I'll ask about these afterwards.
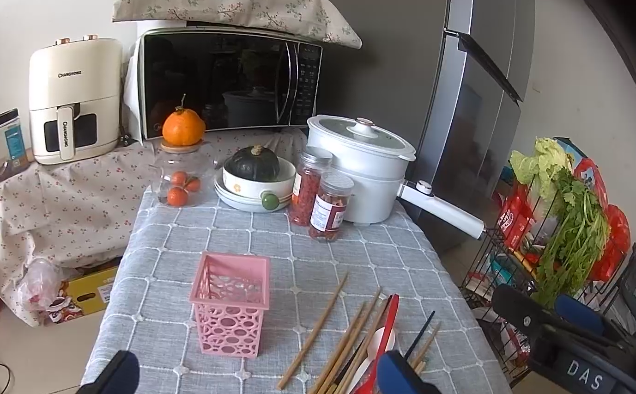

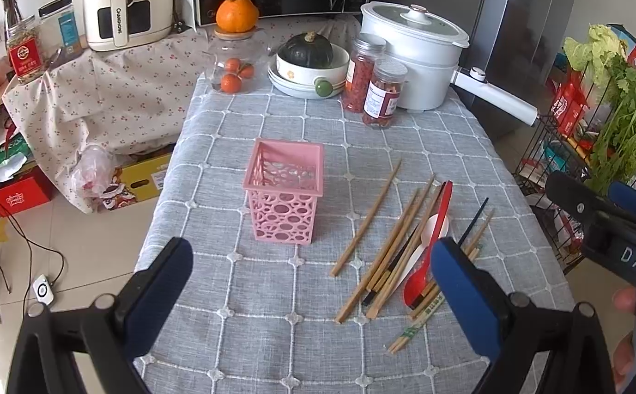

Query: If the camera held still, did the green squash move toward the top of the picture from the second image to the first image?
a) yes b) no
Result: b
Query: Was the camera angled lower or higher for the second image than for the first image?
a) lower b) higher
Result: a
